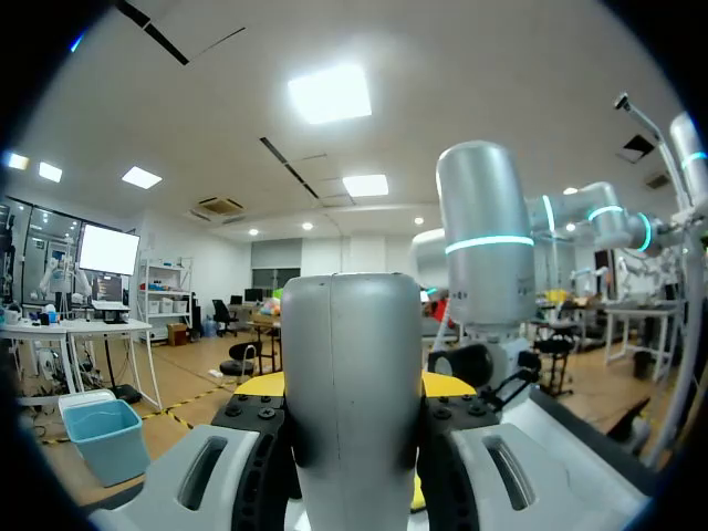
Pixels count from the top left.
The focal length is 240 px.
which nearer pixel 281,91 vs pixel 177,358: pixel 281,91
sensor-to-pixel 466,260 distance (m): 0.20
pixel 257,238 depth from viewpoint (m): 5.41
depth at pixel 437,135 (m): 2.06
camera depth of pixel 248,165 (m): 2.49
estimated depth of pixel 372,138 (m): 2.19
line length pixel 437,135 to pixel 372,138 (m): 0.70
